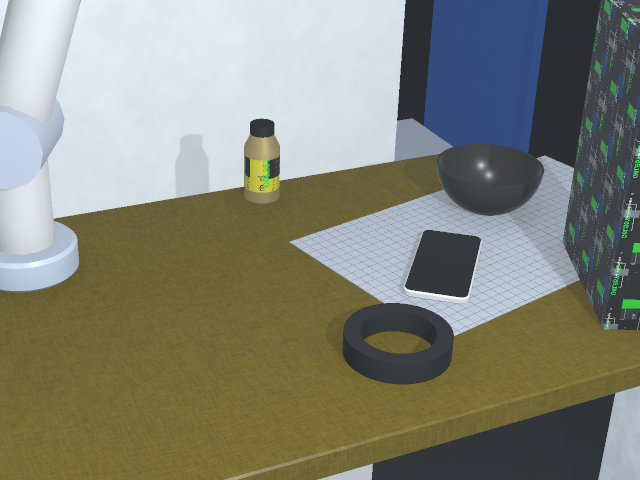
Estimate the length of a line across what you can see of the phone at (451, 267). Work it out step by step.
Real size: about 7.1 cm
Edges: (412, 261), (475, 271)
Size in the image = sqrt((475 - 412)^2 + (271 - 261)^2) = 64 px
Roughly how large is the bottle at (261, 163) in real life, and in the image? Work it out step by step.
Real size: about 10.4 cm
Edges: (261, 119), (261, 202)
Size in the image = 202 - 119 = 83 px
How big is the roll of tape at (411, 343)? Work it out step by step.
Real size: about 10.5 cm
Edges: (343, 343), (452, 343)
Size in the image = 452 - 343 = 109 px
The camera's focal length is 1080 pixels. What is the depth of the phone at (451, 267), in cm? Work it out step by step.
Depth = focal length * real size / size in the image = 1080 * 7.1 / 64 = 119.8 cm
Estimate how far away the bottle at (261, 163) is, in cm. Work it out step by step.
Depth = focal length * real size / size in the image = 1080 * 10.4 / 83 = 135.3 cm
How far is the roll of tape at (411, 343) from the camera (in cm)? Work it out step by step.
Depth = focal length * real size / size in the image = 1080 * 10.5 / 109 = 104.0 cm
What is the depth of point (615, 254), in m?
1.072
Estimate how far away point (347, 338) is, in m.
1.036
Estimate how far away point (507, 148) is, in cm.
138.3
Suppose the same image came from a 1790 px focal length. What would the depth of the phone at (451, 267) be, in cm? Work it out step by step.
Depth = focal length * real size / size in the image = 1790 * 7.1 / 64 = 198.6 cm
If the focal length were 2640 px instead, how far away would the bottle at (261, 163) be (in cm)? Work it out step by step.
Depth = focal length * real size / size in the image = 2640 * 10.4 / 83 = 330.8 cm
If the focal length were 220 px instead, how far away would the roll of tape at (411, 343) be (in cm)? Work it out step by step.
Depth = focal length * real size / size in the image = 220 * 10.5 / 109 = 21.2 cm
